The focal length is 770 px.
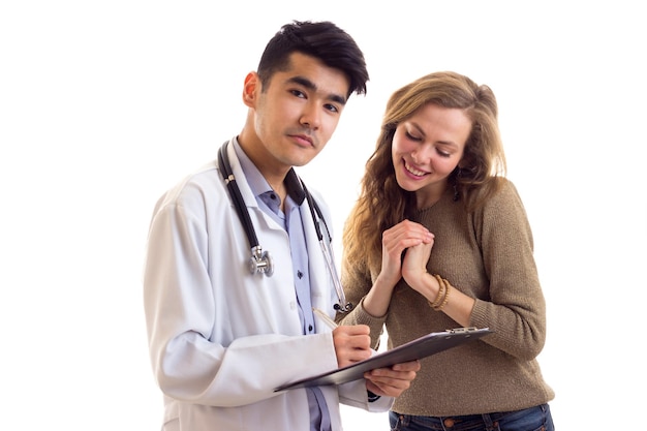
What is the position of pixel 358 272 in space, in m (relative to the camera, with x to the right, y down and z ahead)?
(0.10, 0.17, 2.25)

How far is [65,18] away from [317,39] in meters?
1.73

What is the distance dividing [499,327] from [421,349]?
1.50 feet

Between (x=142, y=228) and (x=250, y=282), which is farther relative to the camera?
(x=142, y=228)

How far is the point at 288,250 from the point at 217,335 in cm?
26

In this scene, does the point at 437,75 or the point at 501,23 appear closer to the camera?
the point at 437,75

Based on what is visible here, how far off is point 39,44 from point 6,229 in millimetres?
745

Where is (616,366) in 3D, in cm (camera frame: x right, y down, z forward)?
(125, 64, 327)

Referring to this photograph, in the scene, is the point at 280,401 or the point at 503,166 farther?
the point at 503,166

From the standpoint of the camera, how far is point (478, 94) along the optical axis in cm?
209

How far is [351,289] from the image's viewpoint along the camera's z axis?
2252mm

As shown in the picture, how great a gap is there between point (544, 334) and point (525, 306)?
0.09 metres

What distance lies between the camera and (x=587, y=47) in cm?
327

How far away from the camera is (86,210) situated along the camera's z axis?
3156 millimetres

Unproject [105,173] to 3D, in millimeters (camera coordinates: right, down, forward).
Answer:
(-901, -176, 3170)

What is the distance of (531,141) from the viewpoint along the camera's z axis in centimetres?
333

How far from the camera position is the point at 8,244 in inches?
120

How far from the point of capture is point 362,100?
134 inches

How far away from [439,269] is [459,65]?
1533 mm

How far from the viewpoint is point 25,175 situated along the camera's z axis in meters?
3.08

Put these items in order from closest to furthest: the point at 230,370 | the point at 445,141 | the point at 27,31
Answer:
the point at 230,370 → the point at 445,141 → the point at 27,31

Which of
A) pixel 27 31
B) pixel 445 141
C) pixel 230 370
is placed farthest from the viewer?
pixel 27 31

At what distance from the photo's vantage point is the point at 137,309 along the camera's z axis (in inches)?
127
